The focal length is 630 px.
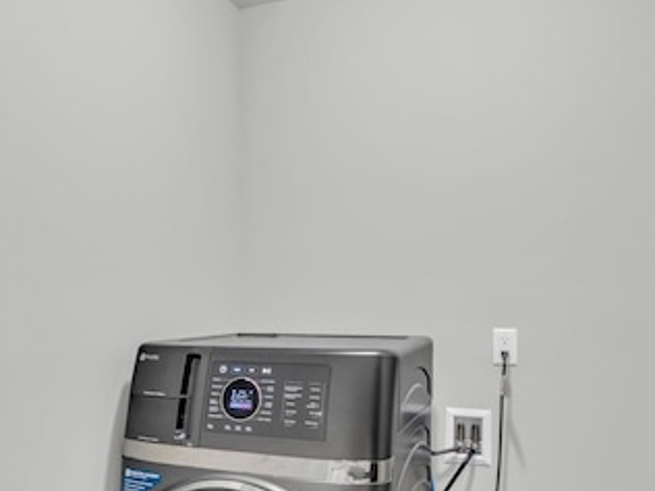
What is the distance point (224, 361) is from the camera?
144 cm

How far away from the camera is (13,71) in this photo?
1310 mm

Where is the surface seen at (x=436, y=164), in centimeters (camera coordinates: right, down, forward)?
(34, -25, 213)

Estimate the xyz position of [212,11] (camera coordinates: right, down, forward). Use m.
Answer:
(-0.40, -0.78, 2.21)

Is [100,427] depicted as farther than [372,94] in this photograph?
No

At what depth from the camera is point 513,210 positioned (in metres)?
2.05

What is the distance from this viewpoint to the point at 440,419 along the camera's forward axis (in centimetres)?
203

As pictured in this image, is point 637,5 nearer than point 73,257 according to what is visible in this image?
No

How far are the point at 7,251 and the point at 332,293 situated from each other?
1174 millimetres

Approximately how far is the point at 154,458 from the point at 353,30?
1577mm

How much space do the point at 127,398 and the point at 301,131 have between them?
115 cm

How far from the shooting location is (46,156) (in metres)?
1.39

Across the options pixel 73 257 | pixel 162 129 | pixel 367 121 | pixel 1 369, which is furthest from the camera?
pixel 367 121

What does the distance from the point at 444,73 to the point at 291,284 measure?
2.83ft

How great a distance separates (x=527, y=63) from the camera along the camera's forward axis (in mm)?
2072

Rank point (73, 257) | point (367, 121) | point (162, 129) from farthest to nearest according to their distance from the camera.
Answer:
point (367, 121)
point (162, 129)
point (73, 257)

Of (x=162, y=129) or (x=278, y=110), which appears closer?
(x=162, y=129)

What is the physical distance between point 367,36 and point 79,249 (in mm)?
1276

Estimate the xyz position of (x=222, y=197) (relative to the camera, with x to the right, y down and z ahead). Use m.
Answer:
(-0.37, -0.16, 2.21)

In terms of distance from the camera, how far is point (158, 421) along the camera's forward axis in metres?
1.43

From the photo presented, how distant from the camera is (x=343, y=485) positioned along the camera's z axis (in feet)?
4.11

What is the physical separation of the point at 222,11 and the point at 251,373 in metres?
1.43

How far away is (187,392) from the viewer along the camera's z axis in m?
1.44
